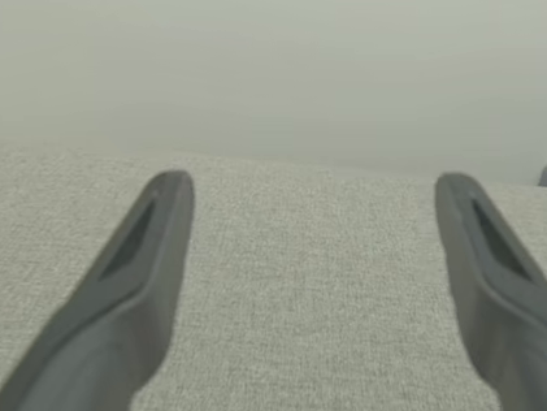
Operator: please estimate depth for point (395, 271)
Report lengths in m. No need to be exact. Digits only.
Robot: 0.34
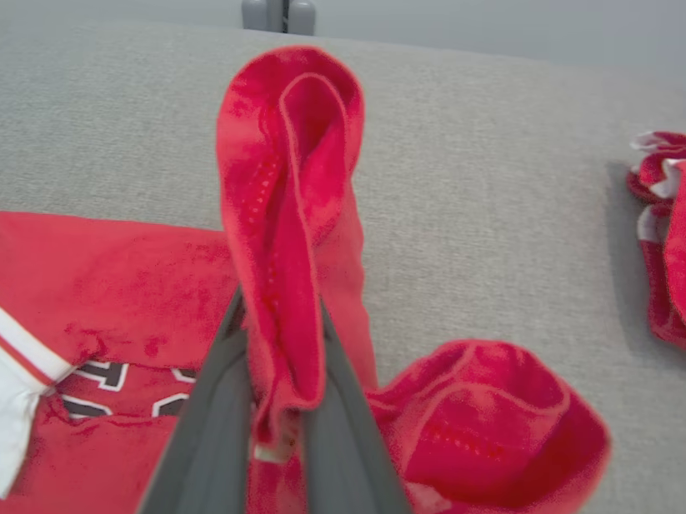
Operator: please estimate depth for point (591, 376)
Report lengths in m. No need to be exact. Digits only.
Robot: 0.22
